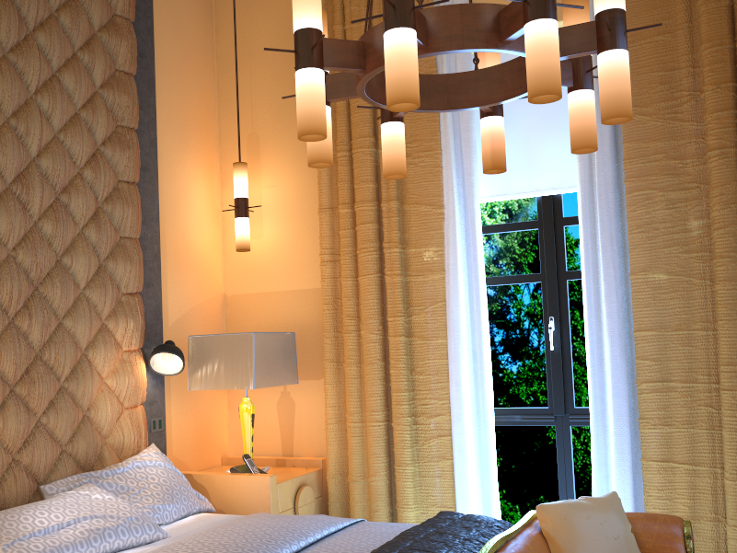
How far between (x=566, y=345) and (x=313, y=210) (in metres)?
1.66

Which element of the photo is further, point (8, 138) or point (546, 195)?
point (546, 195)

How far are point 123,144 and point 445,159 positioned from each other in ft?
5.59

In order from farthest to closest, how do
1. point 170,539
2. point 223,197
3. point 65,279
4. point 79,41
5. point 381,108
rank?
point 223,197 > point 79,41 > point 65,279 > point 170,539 > point 381,108

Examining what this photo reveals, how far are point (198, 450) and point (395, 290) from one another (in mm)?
1520

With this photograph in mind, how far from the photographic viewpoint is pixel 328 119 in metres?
2.77

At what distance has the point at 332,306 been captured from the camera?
463 centimetres

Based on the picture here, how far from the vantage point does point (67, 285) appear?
3.73m

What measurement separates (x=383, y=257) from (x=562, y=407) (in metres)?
1.28

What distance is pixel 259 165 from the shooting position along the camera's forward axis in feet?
16.7

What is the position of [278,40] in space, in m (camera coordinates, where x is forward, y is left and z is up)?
(5.08, 0.56, 1.46)

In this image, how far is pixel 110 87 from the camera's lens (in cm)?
415

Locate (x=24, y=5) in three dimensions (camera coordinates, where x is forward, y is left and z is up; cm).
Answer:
(364, 155, 122)

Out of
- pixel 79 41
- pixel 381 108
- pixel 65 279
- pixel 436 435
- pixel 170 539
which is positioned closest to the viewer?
pixel 381 108

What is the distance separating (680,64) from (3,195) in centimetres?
319

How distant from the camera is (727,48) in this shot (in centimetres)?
389

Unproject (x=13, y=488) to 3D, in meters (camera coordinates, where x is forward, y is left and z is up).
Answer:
(3.34, 1.49, -0.89)

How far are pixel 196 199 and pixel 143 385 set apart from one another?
1294 mm

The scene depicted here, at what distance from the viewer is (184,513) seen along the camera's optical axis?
3.82 m

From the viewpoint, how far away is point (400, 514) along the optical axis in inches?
171

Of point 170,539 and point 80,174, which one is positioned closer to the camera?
point 170,539

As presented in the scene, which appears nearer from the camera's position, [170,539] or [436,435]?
[170,539]

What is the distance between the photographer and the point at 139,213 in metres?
4.26
